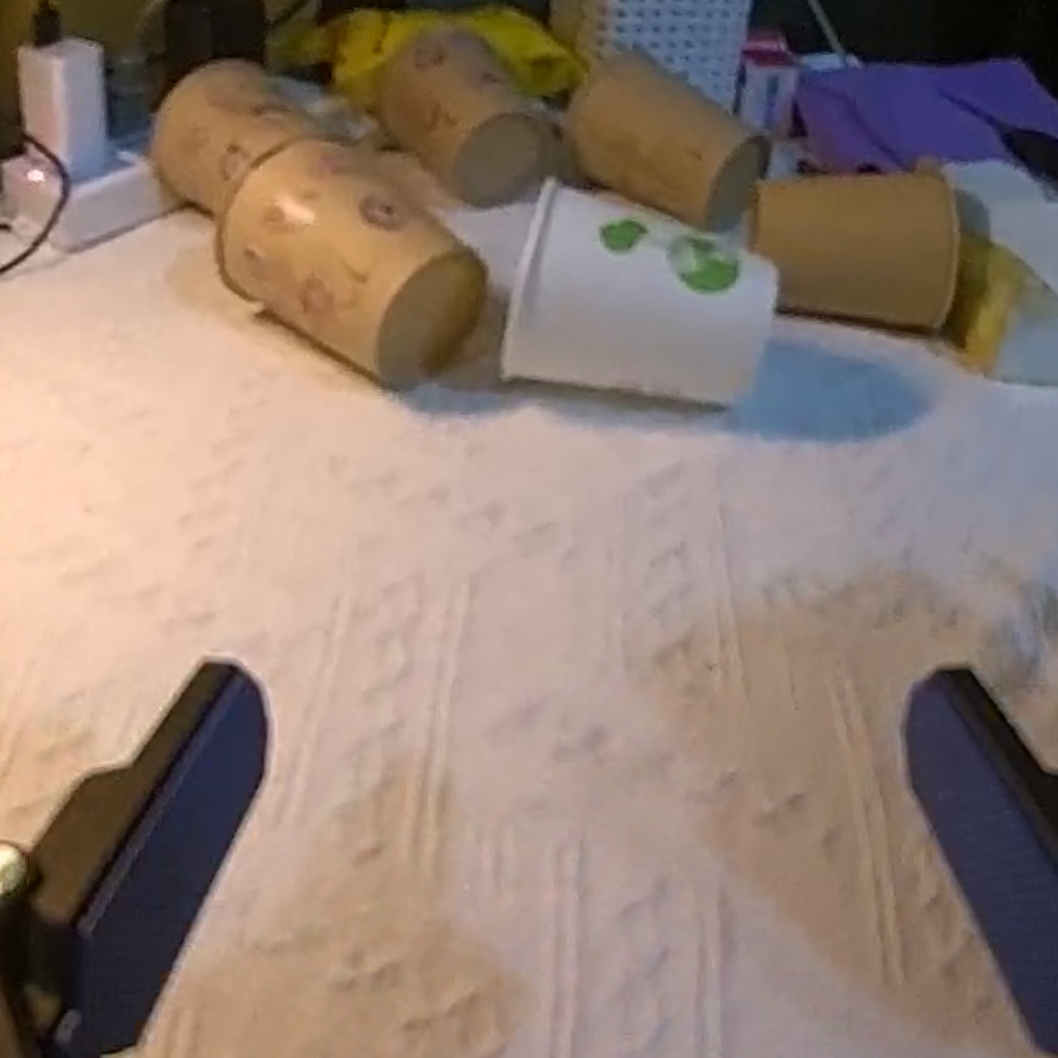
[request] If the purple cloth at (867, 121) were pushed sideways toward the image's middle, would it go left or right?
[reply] Left
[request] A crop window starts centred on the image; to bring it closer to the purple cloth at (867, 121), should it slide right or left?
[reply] Right
